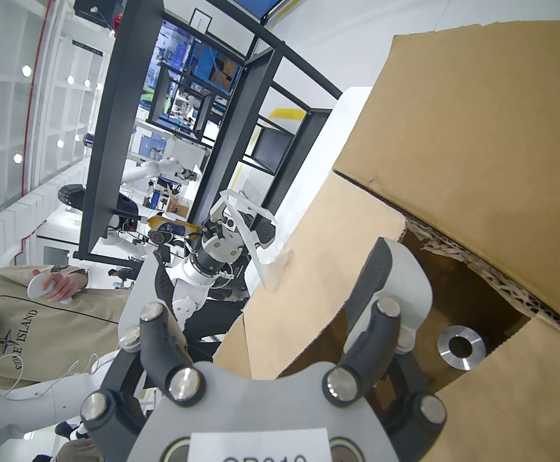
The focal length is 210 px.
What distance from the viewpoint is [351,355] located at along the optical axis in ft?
0.211

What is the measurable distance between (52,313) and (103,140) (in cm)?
57.7

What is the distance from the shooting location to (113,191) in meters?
0.764

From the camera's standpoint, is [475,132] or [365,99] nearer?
[475,132]

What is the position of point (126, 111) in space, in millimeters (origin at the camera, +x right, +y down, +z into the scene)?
(-469, -359, 617)

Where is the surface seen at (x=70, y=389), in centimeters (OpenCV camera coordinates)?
(-41.7, 32.1, 37.9)

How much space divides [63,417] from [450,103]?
72.4 cm

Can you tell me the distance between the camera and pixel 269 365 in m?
0.222

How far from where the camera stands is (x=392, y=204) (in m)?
0.155

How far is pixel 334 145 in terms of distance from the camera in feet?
1.593

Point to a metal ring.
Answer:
[459, 347]

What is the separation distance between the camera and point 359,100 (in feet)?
1.469

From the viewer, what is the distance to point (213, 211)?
36.1 cm

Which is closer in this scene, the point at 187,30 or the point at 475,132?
the point at 475,132

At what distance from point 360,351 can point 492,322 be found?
0.710 ft

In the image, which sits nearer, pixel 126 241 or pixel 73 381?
pixel 73 381

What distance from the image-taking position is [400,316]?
0.247ft

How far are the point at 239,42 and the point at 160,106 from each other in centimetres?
198.0
